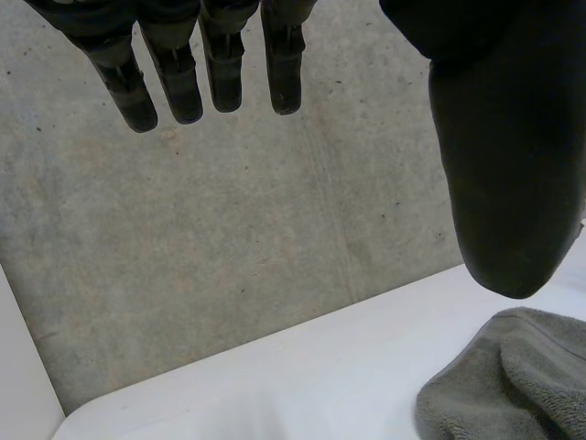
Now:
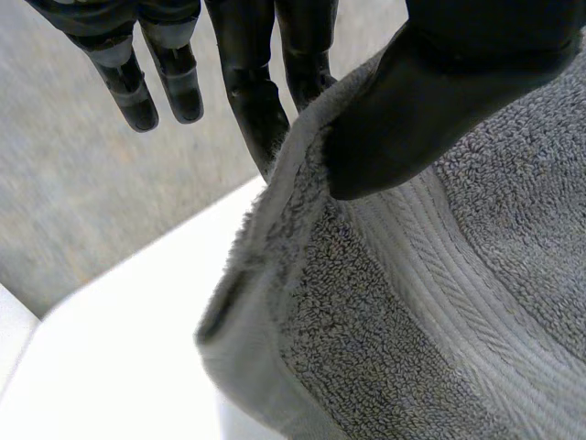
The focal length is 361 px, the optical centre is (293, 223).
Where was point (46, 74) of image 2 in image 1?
[171, 240]
